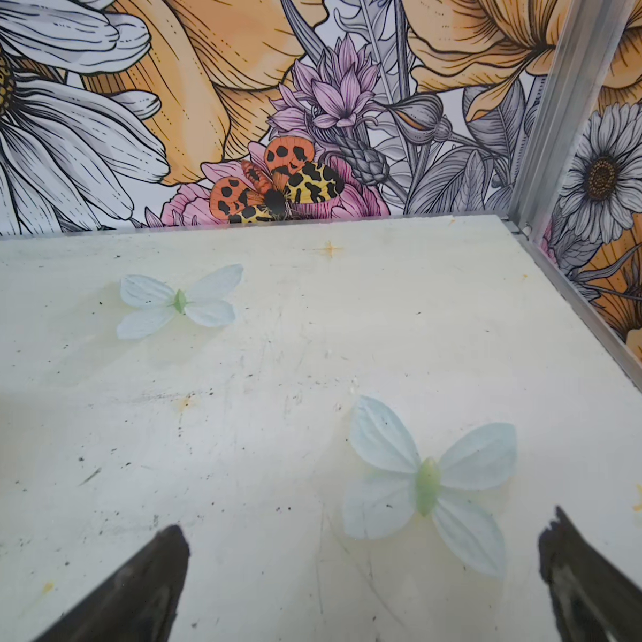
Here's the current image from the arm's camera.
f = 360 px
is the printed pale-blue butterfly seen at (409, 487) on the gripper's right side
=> Yes.
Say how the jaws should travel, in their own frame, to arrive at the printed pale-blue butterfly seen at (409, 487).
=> 2.7 centimeters to the right, 7.3 centimeters down, 8.3 centimeters forward.
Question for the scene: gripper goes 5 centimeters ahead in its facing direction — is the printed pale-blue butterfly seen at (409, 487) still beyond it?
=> Yes.
